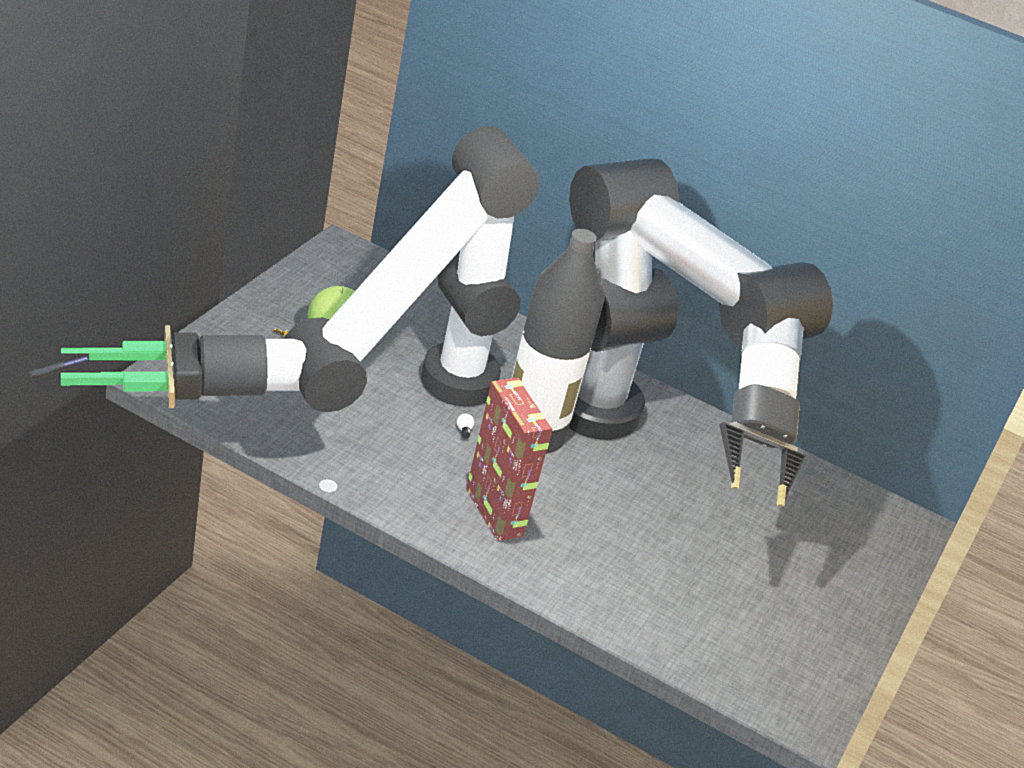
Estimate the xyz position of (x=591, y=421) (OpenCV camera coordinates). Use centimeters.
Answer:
(10.4, 4.9, 211.6)

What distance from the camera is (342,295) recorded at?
7.052 feet

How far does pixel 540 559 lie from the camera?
6.344 ft

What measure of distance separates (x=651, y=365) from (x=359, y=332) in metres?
0.665

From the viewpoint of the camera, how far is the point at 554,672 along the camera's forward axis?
2873mm

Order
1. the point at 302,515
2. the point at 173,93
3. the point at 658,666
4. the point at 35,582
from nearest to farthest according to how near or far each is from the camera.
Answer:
the point at 658,666 → the point at 173,93 → the point at 35,582 → the point at 302,515

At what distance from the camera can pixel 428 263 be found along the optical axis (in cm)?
192.9

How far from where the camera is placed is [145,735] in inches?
105.39

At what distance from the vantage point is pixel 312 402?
1.911 metres

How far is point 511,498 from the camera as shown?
6.245 ft

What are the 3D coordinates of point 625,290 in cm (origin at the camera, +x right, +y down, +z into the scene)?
(14.3, -11.8, 203.4)

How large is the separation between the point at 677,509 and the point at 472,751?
2.994ft

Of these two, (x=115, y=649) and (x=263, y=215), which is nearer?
(x=115, y=649)

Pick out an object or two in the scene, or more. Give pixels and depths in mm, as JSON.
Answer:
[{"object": "bulb", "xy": [465, 425], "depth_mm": 2079}, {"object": "box", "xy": [508, 458], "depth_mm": 1886}]

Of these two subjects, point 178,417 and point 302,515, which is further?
point 302,515

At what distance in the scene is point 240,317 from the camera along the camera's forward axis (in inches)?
86.42

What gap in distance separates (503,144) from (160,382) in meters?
0.496

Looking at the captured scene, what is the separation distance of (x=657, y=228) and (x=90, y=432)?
976mm
